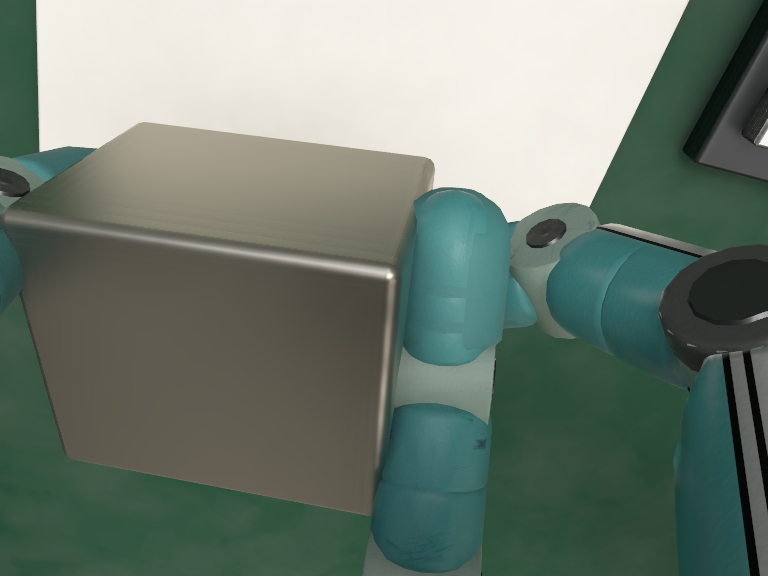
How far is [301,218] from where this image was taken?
0.301 feet

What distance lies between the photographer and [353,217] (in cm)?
9.3

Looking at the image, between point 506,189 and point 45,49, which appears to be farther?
point 506,189

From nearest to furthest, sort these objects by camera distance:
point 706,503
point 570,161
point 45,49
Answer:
point 706,503 → point 45,49 → point 570,161

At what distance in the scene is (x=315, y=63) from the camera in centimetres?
23.9

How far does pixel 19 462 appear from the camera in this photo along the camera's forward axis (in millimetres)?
352

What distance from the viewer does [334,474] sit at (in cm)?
10.3

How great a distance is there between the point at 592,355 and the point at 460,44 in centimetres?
16.8

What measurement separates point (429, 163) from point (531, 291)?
2.8cm

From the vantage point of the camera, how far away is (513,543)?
410mm

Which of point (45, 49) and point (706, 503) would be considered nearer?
point (706, 503)

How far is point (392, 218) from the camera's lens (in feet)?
0.307

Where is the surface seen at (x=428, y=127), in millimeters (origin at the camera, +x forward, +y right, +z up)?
(254, 17, 62)

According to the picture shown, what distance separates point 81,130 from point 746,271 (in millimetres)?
240

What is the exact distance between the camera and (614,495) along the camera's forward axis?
1.272ft

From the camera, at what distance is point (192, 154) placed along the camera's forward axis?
0.109 meters

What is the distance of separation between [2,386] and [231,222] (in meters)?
0.291

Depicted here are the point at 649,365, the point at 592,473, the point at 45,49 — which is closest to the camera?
the point at 649,365

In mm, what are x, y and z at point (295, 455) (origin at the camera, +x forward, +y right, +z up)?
(102, -14, -26)

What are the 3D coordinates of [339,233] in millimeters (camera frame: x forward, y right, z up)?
(89, -6, 7)

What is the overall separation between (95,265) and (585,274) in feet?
0.223

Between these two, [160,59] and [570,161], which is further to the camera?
[570,161]
